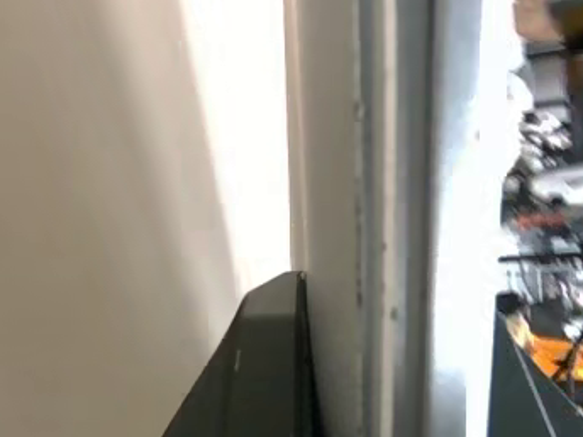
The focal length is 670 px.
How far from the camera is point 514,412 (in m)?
0.07

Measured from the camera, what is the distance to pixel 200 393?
0.07 metres

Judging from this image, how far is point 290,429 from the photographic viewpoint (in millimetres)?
63

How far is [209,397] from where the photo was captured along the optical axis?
0.07 m

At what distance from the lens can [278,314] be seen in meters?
0.08

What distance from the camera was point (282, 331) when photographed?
0.07m

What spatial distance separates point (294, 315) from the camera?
76 millimetres

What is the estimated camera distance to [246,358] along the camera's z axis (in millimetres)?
70

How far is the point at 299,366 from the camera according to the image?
0.07 meters

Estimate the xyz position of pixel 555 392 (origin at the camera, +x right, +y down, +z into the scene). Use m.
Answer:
(0.029, 0.019, 0.072)

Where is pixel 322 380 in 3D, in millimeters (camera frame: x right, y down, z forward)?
(3, 16, 67)
